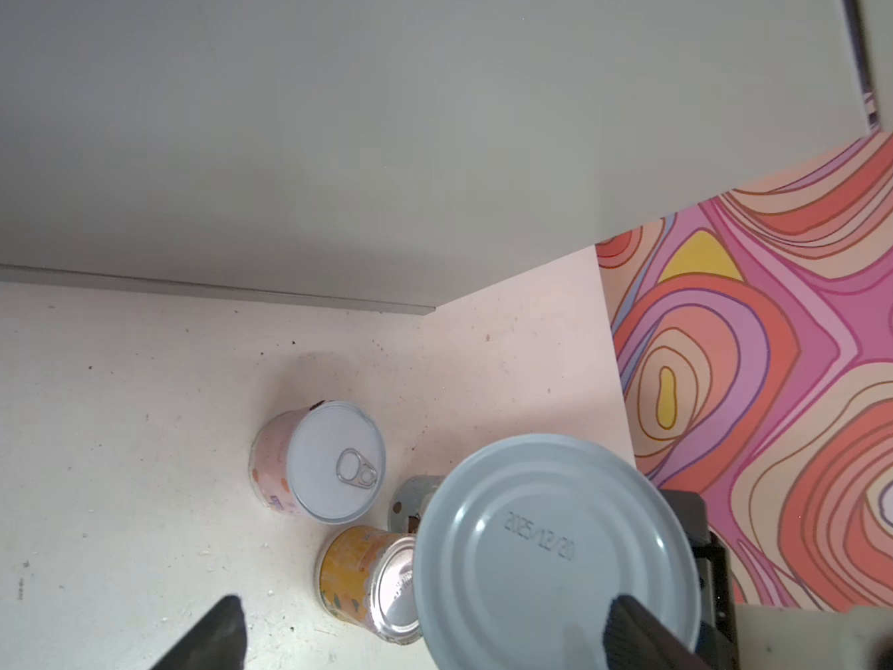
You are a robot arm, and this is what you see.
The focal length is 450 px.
Q: how far ahead along the gripper direction is the short can located at (368, 557)
(Unit: mm) Leave out the unit.
A: 154
Q: Suppose you drive the end effector forward by 100 mm. Would you still come up short of the pink-labelled pull-tab can located at (319, 455)?
A: Yes
Q: Is the pink-labelled pull-tab can located at (319, 455) left or right of the gripper, and by how much? (Unit: mm)
A: 67 left
Q: Relative to the gripper, how far over to the left or right is the short can located at (368, 557)? (Unit: mm)
A: 38 left
